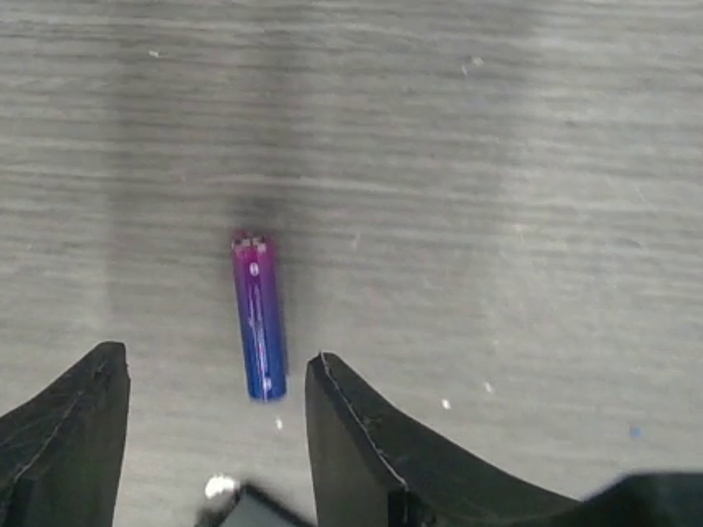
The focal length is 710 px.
(1) Less than 300 millimeters between the lens and the surface at 553,384?
Solution: yes
(2) What distance separates the surface at 436,113 from the camera? Reply in plain English.
Solution: The distance from the camera to the surface at 436,113 is 170 millimeters.
(3) Estimate depth: the surface at 302,314. Reply in plain English.
Solution: The range from the camera to the surface at 302,314 is 184 millimeters.
(4) Can you tell me which is farther away, the surface at 530,95 or the surface at 646,521? Reply in plain English.
Solution: Of the surface at 530,95 and the surface at 646,521, the more remote from the camera is the surface at 530,95.
(5) From the camera's point of view, is the surface at 56,394 or the surface at 190,101 farther away? Reply in plain English.
Solution: Between the surface at 190,101 and the surface at 56,394, the greater distance from the camera belongs to the surface at 190,101.
